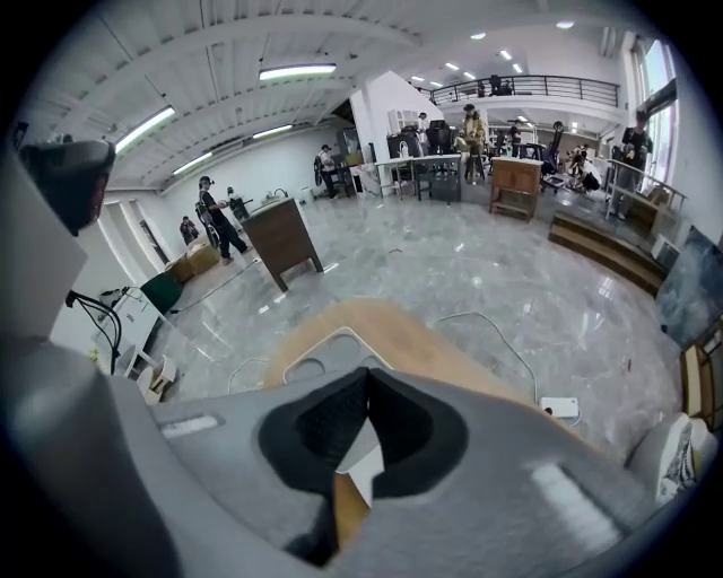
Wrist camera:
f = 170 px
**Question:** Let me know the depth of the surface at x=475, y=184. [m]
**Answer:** about 2.405 m

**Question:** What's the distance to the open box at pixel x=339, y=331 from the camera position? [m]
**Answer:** about 0.425 m

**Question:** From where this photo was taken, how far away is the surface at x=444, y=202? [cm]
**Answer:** about 275.0 cm

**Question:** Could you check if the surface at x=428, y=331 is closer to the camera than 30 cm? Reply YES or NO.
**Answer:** NO

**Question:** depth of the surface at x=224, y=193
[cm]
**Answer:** about 409.1 cm

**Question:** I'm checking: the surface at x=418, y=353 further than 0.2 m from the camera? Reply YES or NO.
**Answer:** YES

